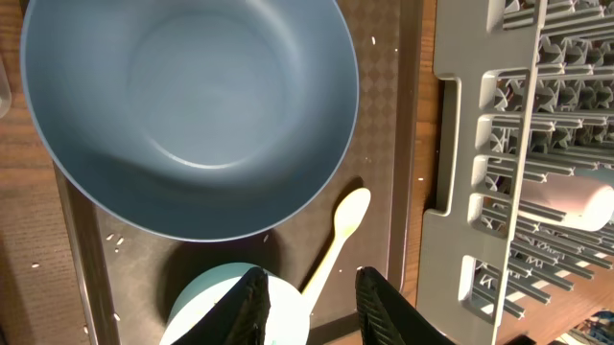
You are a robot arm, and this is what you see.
Question: Still short of the pale yellow spoon after the jaws advance 10 centimetres straight ahead?
Answer: yes

Question: How big is the sideways gap from the hand to the pale yellow spoon, and which way in centimetres? Roughly is fine. Leave out the unit. Use signs: + is right.
Answer: 4

